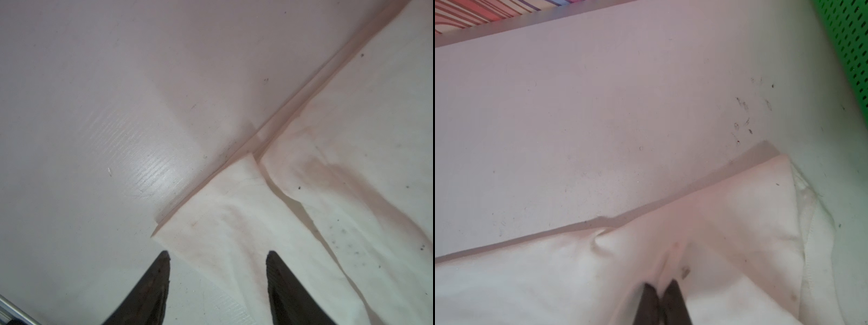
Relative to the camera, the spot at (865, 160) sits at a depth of 21.9 cm.
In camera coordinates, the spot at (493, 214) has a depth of 24.6 cm.
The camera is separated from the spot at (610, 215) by 23.4 cm.
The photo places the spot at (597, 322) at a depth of 21.0 cm.
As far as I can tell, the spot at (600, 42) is 28.0 cm from the camera.
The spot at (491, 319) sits 22.1 cm from the camera.
